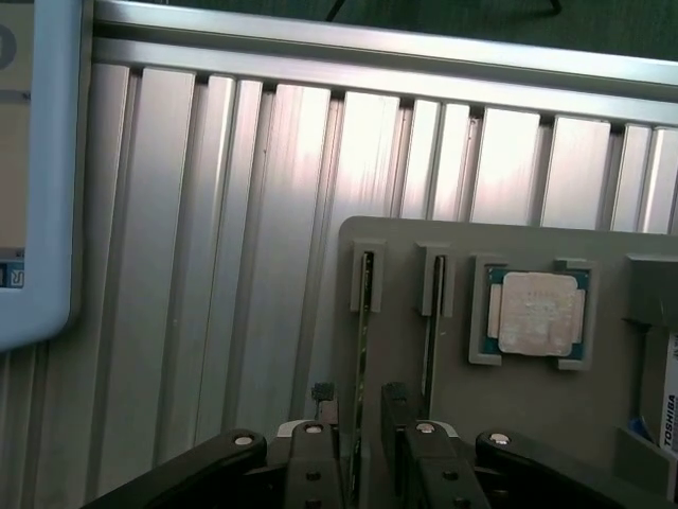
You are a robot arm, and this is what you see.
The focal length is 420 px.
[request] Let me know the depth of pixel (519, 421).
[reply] Pixel (519, 421) lies at roughly 23.0 centimetres from the camera.
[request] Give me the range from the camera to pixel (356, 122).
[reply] Measured from the camera, pixel (356, 122) is 23.9 centimetres away.
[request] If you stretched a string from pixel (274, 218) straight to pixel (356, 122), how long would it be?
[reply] The actual distance between pixel (274, 218) and pixel (356, 122) is close to 7.3 centimetres.
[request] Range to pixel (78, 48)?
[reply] Pixel (78, 48) lies at roughly 21.9 centimetres from the camera.
